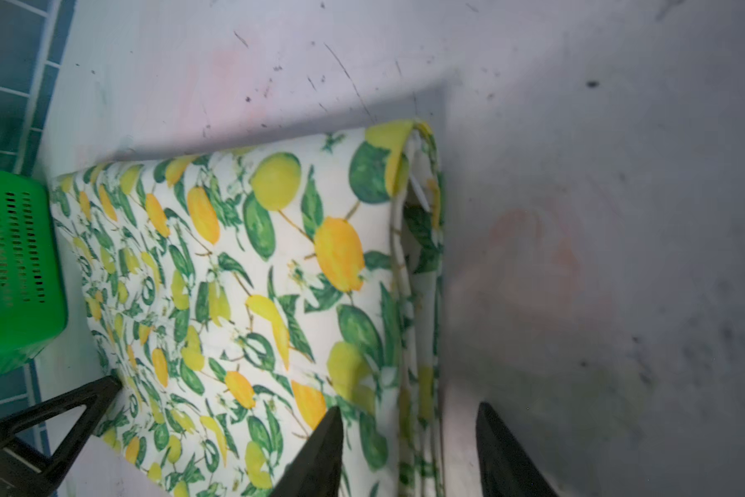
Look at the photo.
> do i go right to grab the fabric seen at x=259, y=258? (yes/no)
No.
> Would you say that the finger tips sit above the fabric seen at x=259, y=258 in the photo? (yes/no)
No.
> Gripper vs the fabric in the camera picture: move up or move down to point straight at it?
Up.
